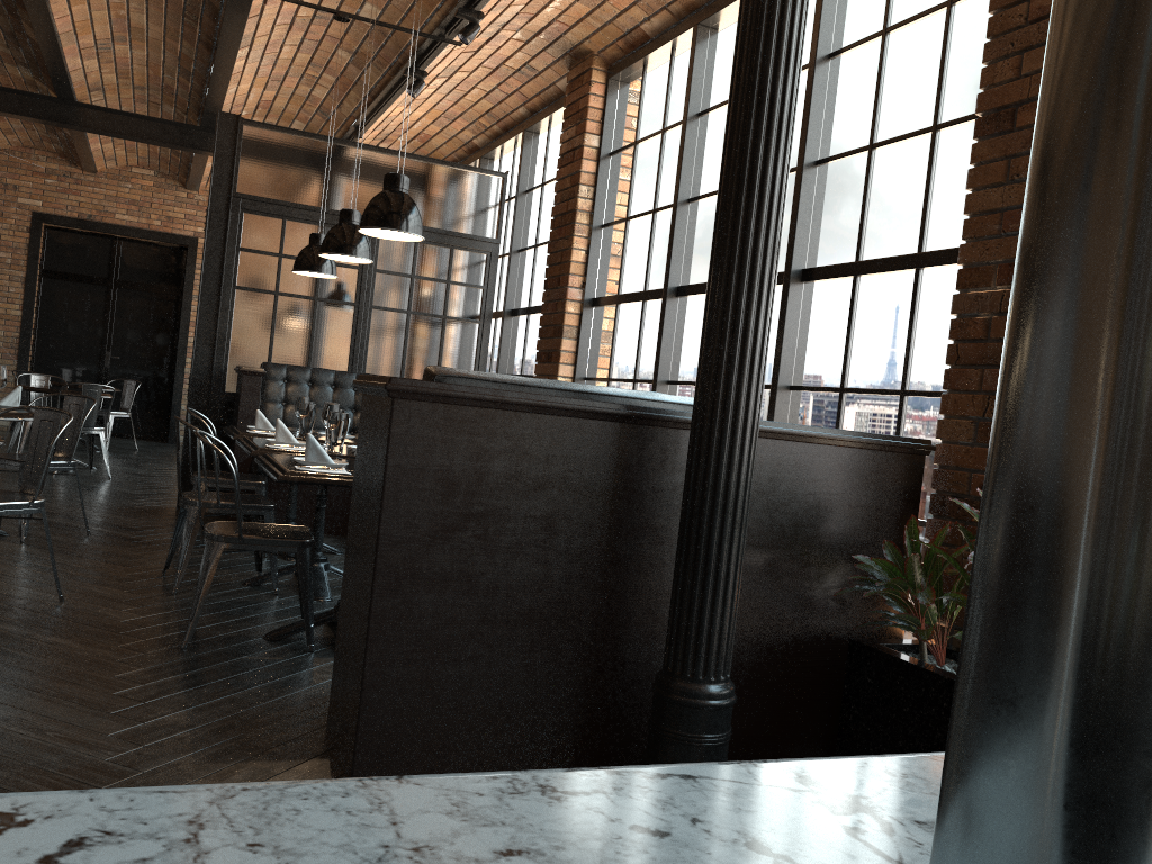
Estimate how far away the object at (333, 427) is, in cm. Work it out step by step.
Edge pixels: (331, 402), (334, 450)
Actual span: about 25.7 cm
Apparent span = sqrt((334 - 331)^2 + (450 - 402)^2) = 48 px
Focal length: about 1000 px
Depth = focal length * actual span / apparent span = 1000 * 25.7 / 48 = 535.4 cm
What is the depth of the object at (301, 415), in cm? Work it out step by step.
Edge pixels: (299, 396), (303, 434)
Actual span: about 25.2 cm
Apparent span = sqrt((303 - 299)^2 + (434 - 396)^2) = 38 px
Depth = focal length * actual span / apparent span = 1000 * 25.2 / 38 = 663.2 cm
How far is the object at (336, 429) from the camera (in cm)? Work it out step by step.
Edge pixels: (337, 414), (337, 444)
Actual span: about 19.6 cm
Apparent span = 444 - 414 = 30 px
Depth = focal length * actual span / apparent span = 1000 * 19.6 / 30 = 653.3 cm
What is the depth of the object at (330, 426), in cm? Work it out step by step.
Edge pixels: (332, 402), (329, 451)
Actual span: about 27.0 cm
Apparent span = sqrt((332 - 329)^2 + (451 - 402)^2) = 49 px
Depth = focal length * actual span / apparent span = 1000 * 27.0 / 49 = 551.0 cm
